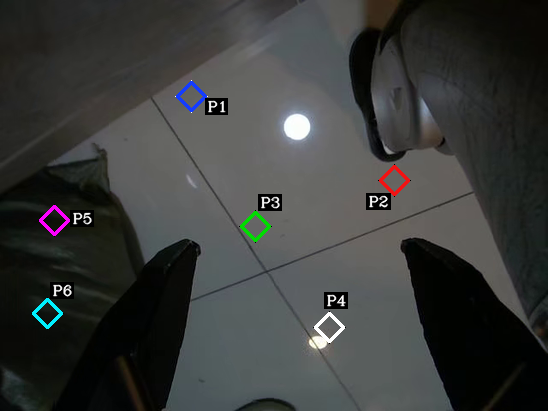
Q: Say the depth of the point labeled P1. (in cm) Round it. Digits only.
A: 57
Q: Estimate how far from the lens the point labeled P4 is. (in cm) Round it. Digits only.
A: 79
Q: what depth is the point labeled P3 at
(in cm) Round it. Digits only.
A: 68
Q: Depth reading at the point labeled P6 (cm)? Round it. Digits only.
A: 54
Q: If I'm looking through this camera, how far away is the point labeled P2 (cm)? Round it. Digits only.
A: 62
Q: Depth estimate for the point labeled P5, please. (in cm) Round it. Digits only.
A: 58
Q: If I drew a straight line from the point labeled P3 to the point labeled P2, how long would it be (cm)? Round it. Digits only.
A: 28
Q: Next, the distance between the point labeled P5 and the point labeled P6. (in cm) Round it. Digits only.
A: 15
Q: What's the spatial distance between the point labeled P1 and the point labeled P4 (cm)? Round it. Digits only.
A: 58
